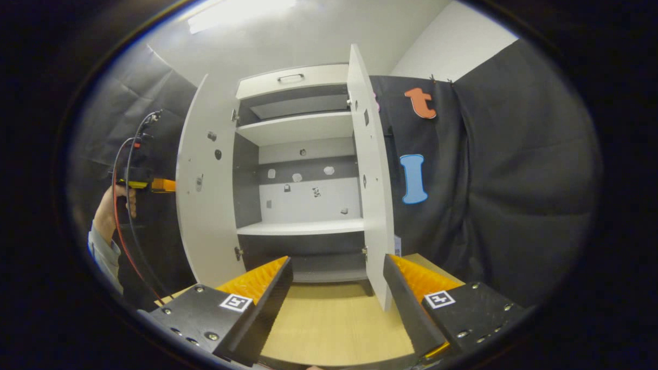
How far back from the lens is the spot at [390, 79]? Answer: Close to 94.4 centimetres.
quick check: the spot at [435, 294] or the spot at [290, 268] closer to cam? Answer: The nearer one is the spot at [435, 294].
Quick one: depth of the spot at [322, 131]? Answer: I'd say 73.6 centimetres.
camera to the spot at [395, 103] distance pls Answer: Its depth is about 91.6 centimetres.
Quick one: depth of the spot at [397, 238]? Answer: I'd say 60.4 centimetres.
